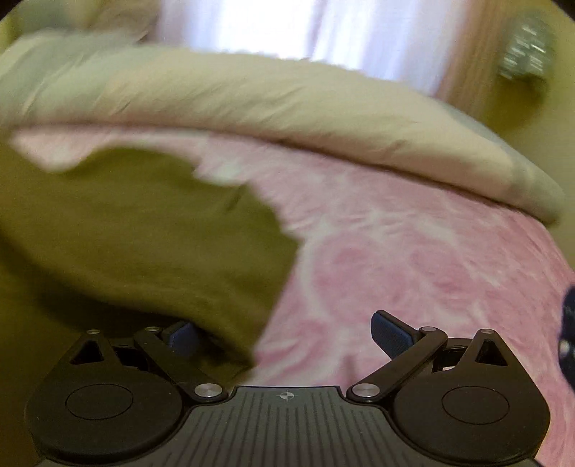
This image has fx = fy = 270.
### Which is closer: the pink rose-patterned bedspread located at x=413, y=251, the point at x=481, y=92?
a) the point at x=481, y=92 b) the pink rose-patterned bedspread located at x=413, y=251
b)

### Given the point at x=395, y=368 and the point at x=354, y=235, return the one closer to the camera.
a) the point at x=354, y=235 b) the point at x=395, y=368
b)

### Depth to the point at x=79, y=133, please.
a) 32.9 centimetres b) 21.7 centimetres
a)

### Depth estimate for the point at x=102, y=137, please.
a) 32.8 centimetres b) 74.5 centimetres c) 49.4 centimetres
a)

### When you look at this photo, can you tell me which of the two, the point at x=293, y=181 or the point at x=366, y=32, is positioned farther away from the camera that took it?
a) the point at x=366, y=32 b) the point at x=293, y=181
a)

